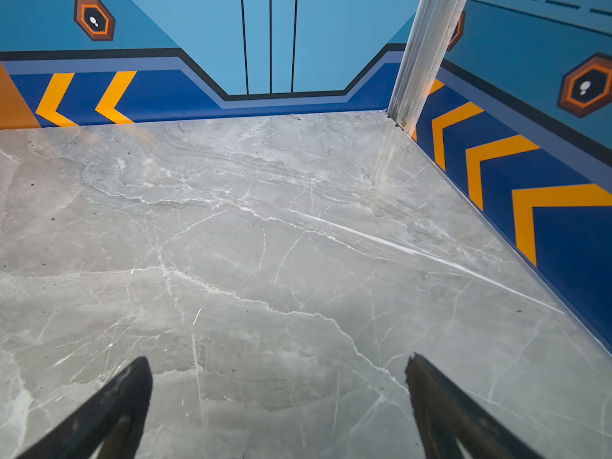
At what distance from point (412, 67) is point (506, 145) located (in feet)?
0.60

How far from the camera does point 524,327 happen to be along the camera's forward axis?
0.21 metres

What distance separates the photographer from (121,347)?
0.16 m

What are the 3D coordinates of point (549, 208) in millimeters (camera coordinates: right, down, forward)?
(247, -21, 292)

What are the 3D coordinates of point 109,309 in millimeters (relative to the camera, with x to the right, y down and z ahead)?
(-146, 55, 178)

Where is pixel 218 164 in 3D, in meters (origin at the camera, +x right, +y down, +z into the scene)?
(-0.108, -0.075, 0.302)

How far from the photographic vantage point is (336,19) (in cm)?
36.5

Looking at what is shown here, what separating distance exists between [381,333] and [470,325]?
0.07m

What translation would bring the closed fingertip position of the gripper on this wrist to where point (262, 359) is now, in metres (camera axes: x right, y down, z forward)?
(-0.019, 0.033, 0.077)

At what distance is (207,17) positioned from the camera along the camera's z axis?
1.061 feet

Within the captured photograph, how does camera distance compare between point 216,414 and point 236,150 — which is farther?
point 236,150

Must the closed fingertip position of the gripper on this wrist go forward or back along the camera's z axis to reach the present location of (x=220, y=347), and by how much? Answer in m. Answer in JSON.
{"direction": "forward", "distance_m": 0.078}

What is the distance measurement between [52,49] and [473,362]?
551mm

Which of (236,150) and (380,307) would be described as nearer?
(380,307)

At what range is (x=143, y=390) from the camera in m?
0.09

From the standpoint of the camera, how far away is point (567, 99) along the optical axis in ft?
0.87

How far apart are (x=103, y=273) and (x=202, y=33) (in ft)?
1.04

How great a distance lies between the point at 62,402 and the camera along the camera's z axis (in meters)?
0.14

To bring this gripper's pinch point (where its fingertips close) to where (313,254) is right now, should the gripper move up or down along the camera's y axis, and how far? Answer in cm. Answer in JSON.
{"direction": "up", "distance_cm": 2.7}

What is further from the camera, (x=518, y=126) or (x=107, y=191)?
(x=518, y=126)

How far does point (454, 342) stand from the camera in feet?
0.64

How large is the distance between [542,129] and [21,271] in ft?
1.64

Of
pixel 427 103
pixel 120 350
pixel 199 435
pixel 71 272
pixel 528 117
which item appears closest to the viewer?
pixel 199 435

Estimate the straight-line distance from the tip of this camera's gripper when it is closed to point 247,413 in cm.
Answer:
8.2

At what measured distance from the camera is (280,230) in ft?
0.81

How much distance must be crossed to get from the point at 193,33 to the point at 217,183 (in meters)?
0.21

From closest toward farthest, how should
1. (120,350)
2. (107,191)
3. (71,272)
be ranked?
(120,350)
(71,272)
(107,191)
